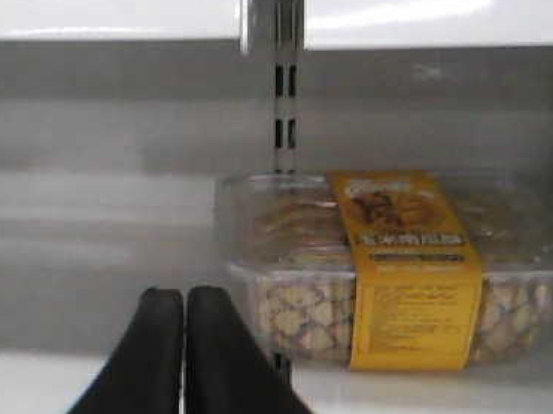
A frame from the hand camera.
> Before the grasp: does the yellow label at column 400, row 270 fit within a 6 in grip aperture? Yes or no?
yes
